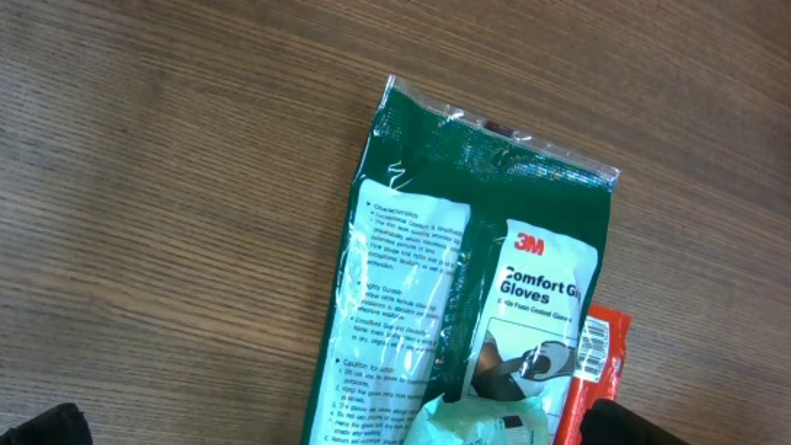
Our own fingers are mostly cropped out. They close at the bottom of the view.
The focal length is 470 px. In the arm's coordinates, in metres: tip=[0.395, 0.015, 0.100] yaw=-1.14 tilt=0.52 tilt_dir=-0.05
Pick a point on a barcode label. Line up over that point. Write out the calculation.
Barcode label: at (595, 332)
Spot straight below the gripper: (269, 341)
Gap right in the image: about 0.163 m
Gap up in the image: about 0.001 m
Image right, in the arm's axes = (cos(yaw), sin(yaw)) = (cos(-1.14), sin(-1.14)) = (0.418, -0.909)
Image up, in the arm's axes = (-sin(yaw), cos(yaw)) = (0.909, 0.418)
Move = gap right * image right + gap up * image up = 0.163 * (0.418, -0.909) + 0.001 * (0.909, 0.418) = (0.069, -0.148) m
Goal = tip + move = (0.395, 0.015) + (0.069, -0.148) = (0.464, -0.133) m
Length of the move = sqrt(0.069^2 + (-0.148)^2) = 0.163 m
Already lined up (within 0.02 m)? 0.163 >= 0.02, so no
